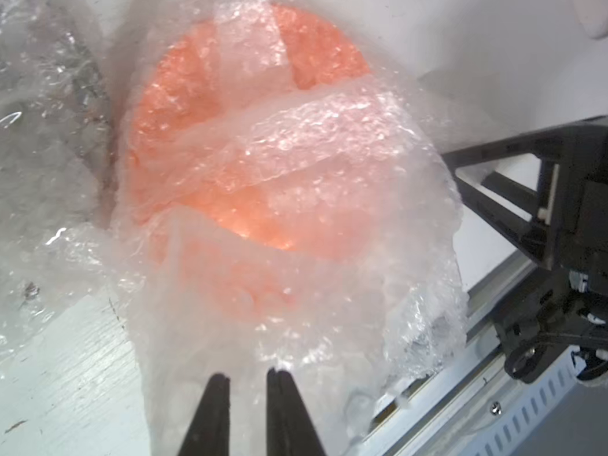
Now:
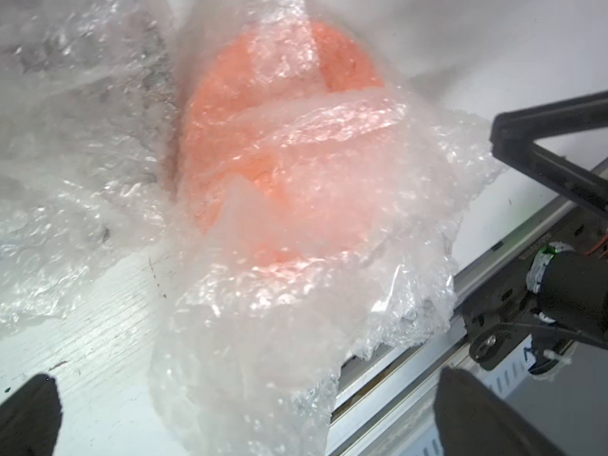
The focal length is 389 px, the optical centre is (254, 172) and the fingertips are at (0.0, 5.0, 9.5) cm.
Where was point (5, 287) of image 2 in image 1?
out of view
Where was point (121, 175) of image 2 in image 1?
[40, 218]
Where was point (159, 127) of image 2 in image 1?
[91, 154]
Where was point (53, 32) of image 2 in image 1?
out of view
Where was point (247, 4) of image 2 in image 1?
out of view
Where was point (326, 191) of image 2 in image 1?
[299, 206]
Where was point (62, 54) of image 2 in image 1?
out of view
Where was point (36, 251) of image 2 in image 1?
out of view
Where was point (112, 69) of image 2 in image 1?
[18, 91]
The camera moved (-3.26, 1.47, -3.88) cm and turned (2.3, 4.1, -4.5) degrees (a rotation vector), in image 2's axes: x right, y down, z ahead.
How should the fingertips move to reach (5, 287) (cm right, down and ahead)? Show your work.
Same point in image 1: out of view, so can't triangulate
Estimated depth ≈ 16.4 cm
Right of the camera ≈ -10.5 cm
Down from the camera ≈ 4.6 cm
Offset = (right, down, depth) − fingertips = (-10.5, 4.6, 16.4) − (0.0, 5.0, 9.5) = (-10.5, -0.4, 6.9) cm
Between the fingers? no
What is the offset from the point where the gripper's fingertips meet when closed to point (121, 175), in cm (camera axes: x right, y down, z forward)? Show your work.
Same point in image 1: (40, 218)
Lens distortion: small
Corrected for the turn = (40, 218) rotated by (-2.3, -4.1, 4.5) degrees = (-3, 217)
Disparity in x = -3 − 121 = -124 px
Pixels from centre = -3 − 254 = -257 px
Depth = (focal length × move right − pixels from centre × move ahead) ÷ disparity = (389 × (-3.26) − (-257) × (-3.88)) ÷ (-124) = (-1268.14 − 997.16) ÷ (-124) = -2265.3 ÷ (-124) = 18.3 cm
Right of the camera = (x − centre x) × depth ÷ focal length = (121 − 254) × 18.3 ÷ 389 = -6.3 cm
Down from the camera = (y − centre y) × depth ÷ focal length = (175 − 172) × 18.3 ÷ 389 = 0.1 cm
Offset = (right, down, depth) − fingertips = (-6.3, 0.1, 18.3) − (0.0, 5.0, 9.5) = (-6.3, -4.9, 8.8) cm
Between the fingers? no
